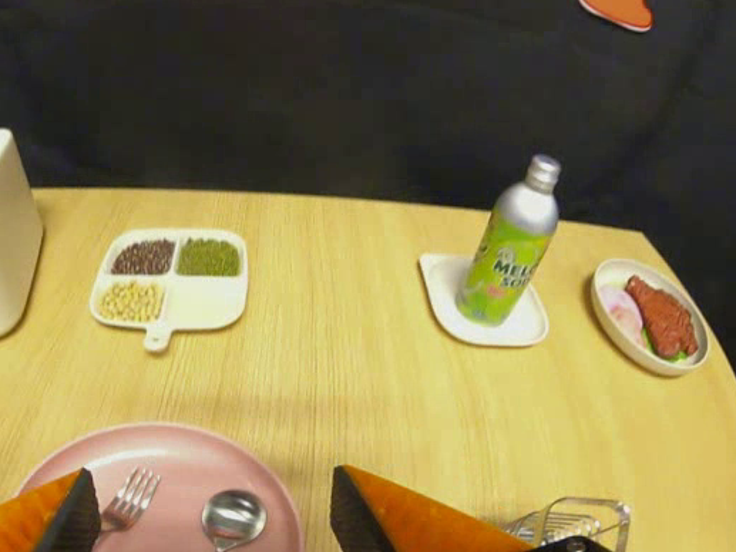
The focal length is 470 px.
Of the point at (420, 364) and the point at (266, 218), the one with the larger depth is the point at (266, 218).
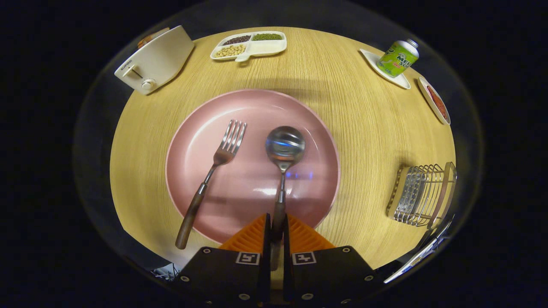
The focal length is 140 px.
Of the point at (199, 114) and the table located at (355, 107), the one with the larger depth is the table located at (355, 107).
